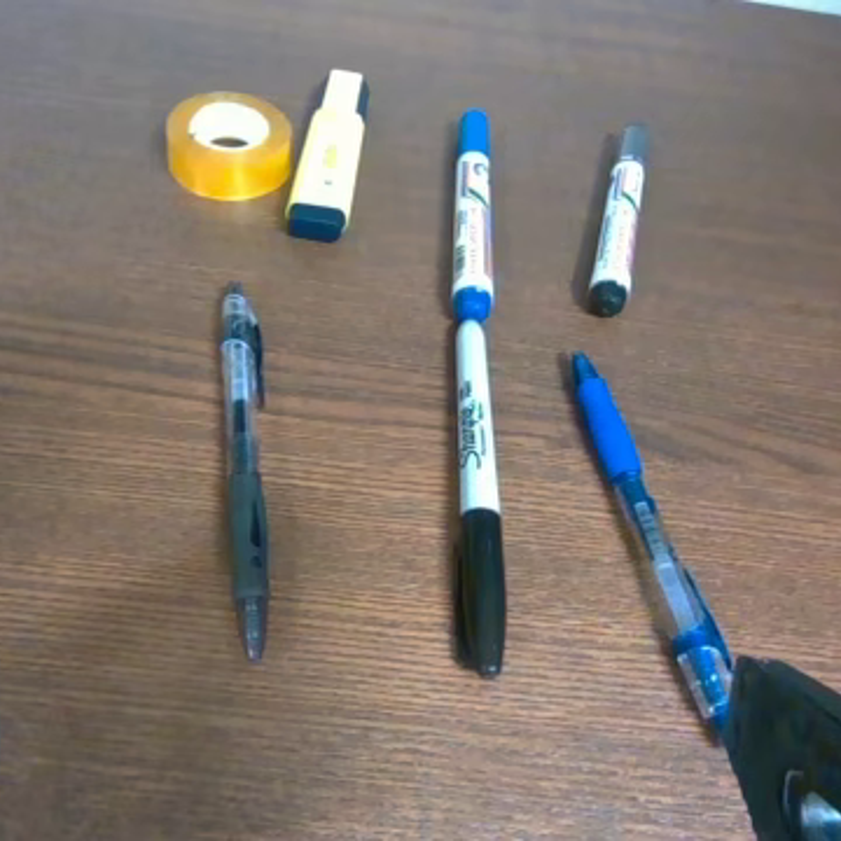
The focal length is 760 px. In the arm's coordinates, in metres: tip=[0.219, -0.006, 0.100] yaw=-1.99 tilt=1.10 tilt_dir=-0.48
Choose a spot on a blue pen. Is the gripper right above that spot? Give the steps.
Blue pen: at (697, 645)
Spot straight below the gripper: below the image
Offset right in the image ≈ 0.108 m
Offset up in the image ≈ 0.054 m
Image right, in the arm's axes = (cos(yaw), sin(yaw)) = (cos(-1.99), sin(-1.99)) = (-0.407, -0.913)
Image up, in the arm's axes = (-sin(yaw), cos(yaw)) = (0.913, -0.407)
Move = offset right * image right + offset up * image up = 0.108 * (-0.407, -0.913) + 0.054 * (0.913, -0.407) = (0.005, -0.121) m
Target = tip + move = (0.219, -0.006) + (0.005, -0.121) = (0.224, -0.127) m
Distance to move = sqrt(0.005^2 + (-0.121)^2) = 0.121 m
Lined up (within 0.02 m)? 0.121 >= 0.02, so no
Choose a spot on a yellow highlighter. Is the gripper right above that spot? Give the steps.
Yellow highlighter: at (318, 209)
Spot straight below the gripper: below the image
Offset right in the image ≈ -0.011 m
Offset up in the image ≈ 0.229 m
Image right, in the arm's axes = (cos(yaw), sin(yaw)) = (cos(-1.99), sin(-1.99)) = (-0.407, -0.913)
Image up, in the arm's axes = (-sin(yaw), cos(yaw)) = (0.913, -0.407)
Move = offset right * image right + offset up * image up = -0.011 * (-0.407, -0.913) + 0.229 * (0.913, -0.407) = (0.214, -0.083) m
Target = tip + move = (0.219, -0.006) + (0.214, -0.083) = (0.433, -0.089) m
Distance to move = sqrt(0.214^2 + (-0.083)^2) = 0.230 m
Lined up (within 0.02 m)? 0.230 >= 0.02, so no
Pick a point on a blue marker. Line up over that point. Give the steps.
Blue marker: at (475, 197)
Spot straight below the gripper: below the image
Offset right in the image ≈ 0.056 m
Offset up in the image ≈ 0.246 m
Image right, in the arm's axes = (cos(yaw), sin(yaw)) = (cos(-1.99), sin(-1.99)) = (-0.407, -0.913)
Image up, in the arm's axes = (-sin(yaw), cos(yaw)) = (0.913, -0.407)
Move = offset right * image right + offset up * image up = 0.056 * (-0.407, -0.913) + 0.246 * (0.913, -0.407) = (0.202, -0.151) m
Target = tip + move = (0.219, -0.006) + (0.202, -0.151) = (0.421, -0.157) m
Distance to move = sqrt(0.202^2 + (-0.151)^2) = 0.252 m
Lined up to begin with (within 0.02 m)? 0.252 >= 0.02, so no
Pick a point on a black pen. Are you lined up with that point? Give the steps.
Black pen: at (241, 349)
Spot straight below the gripper: below the image
Offset right in the image ≈ -0.033 m
Offset up in the image ≈ 0.153 m
Image right, in the arm's axes = (cos(yaw), sin(yaw)) = (cos(-1.99), sin(-1.99)) = (-0.407, -0.913)
Image up, in the arm's axes = (-sin(yaw), cos(yaw)) = (0.913, -0.407)
Move = offset right * image right + offset up * image up = -0.033 * (-0.407, -0.913) + 0.153 * (0.913, -0.407) = (0.153, -0.032) m
Target = tip + move = (0.219, -0.006) + (0.153, -0.032) = (0.372, -0.038) m
Distance to move = sqrt(0.153^2 + (-0.032)^2) = 0.156 m
Lined up (within 0.02 m)? 0.156 >= 0.02, so no
